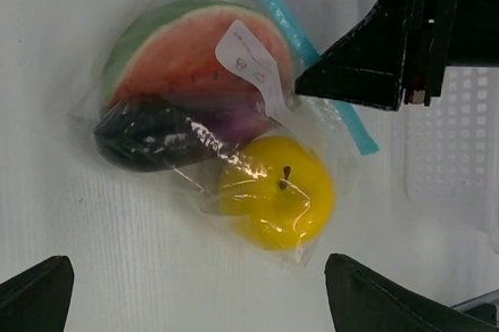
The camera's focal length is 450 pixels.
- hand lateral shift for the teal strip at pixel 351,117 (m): right 0.139
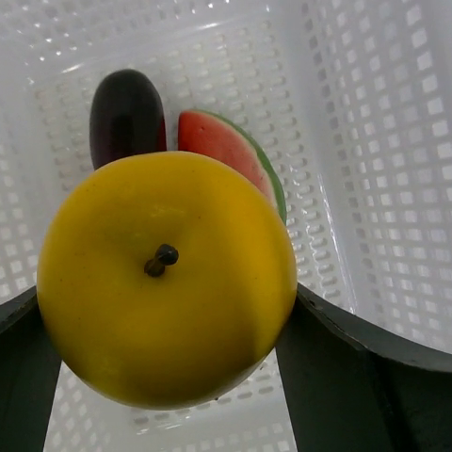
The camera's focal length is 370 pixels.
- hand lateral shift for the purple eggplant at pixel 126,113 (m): left 0.026
